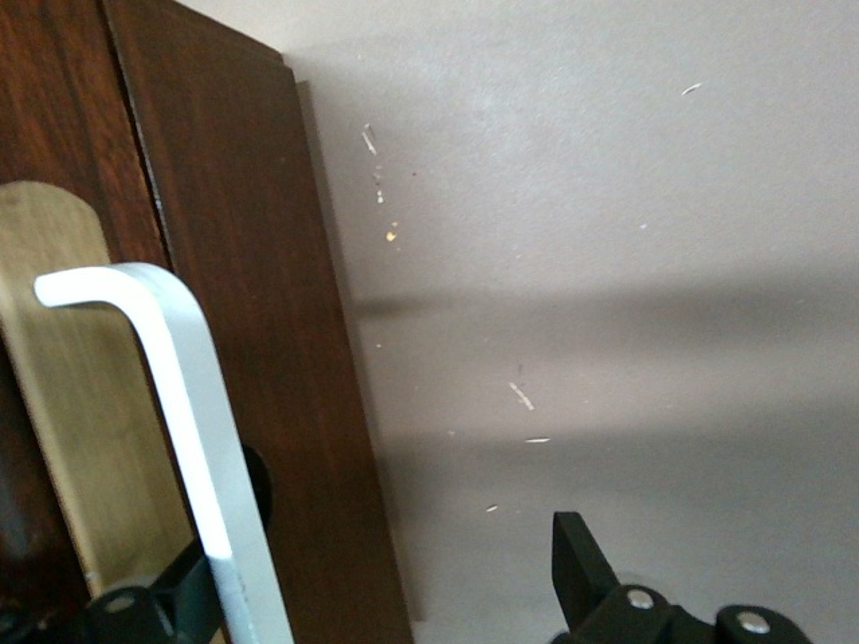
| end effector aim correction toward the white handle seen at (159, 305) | Left: 1.9 in; up: 2.8 in |
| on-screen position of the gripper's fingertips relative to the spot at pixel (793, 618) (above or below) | Above |
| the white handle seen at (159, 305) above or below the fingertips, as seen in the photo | Above |
